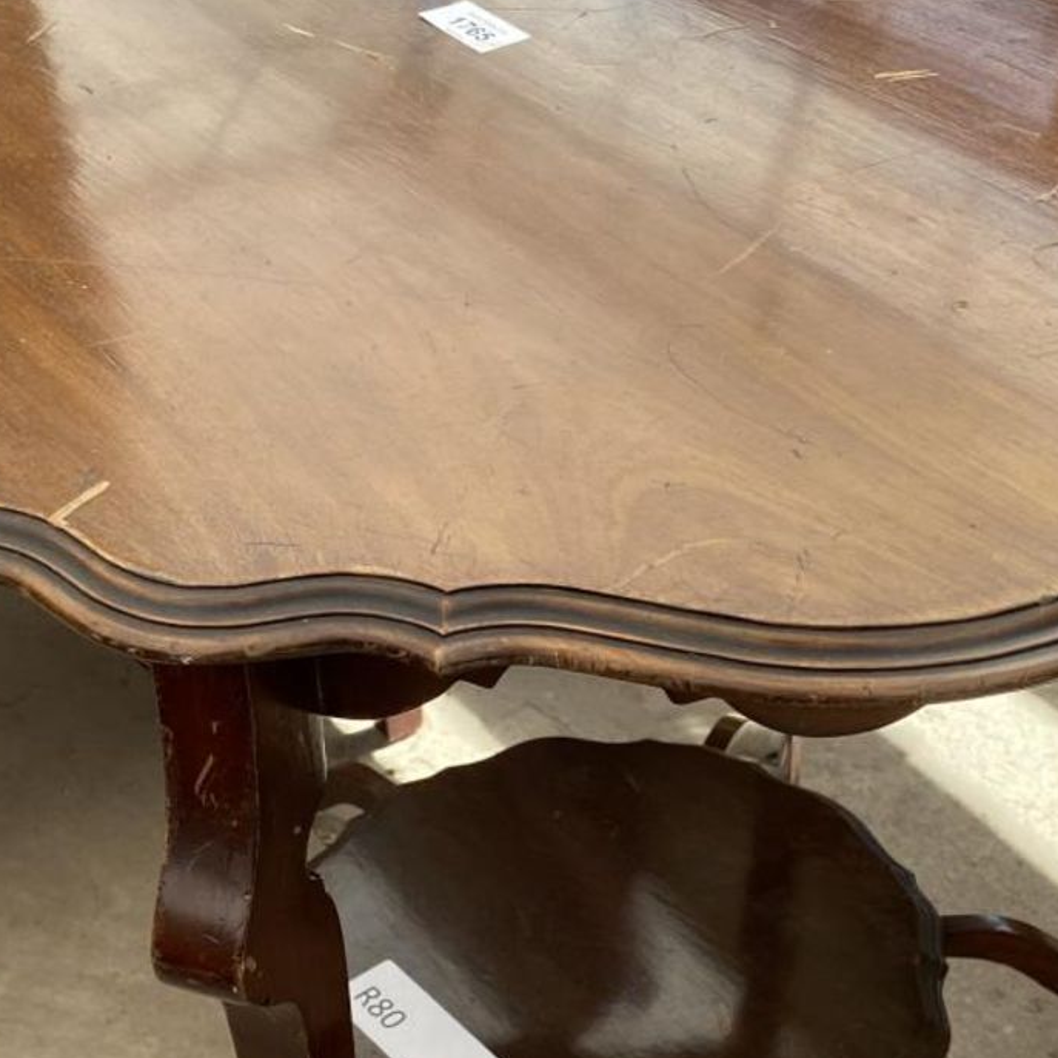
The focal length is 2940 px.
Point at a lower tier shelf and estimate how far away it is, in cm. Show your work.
Location: (641, 986)
Opposite edges: (339, 915), (947, 1044)
Span in pixels = sqrt((947 - 339)^2 + (1044 - 915)^2) = 622 px
True span: about 33.3 cm
Depth = focal length * true span / span in pixels = 2940 * 33.3 / 622 = 157.4 cm
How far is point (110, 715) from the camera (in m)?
2.196
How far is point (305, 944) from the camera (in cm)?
112.5
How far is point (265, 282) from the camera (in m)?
1.137
